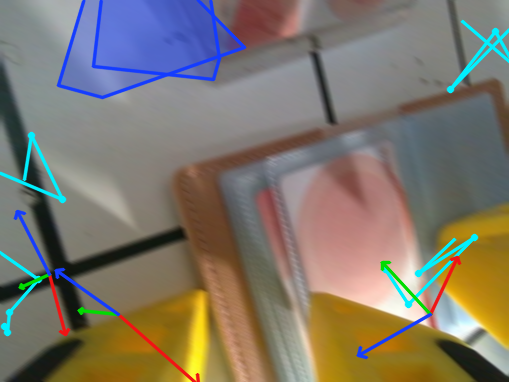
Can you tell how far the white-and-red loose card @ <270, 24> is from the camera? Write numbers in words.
nine centimetres
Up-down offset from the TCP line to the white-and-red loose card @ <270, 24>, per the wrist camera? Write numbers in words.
eight centimetres up
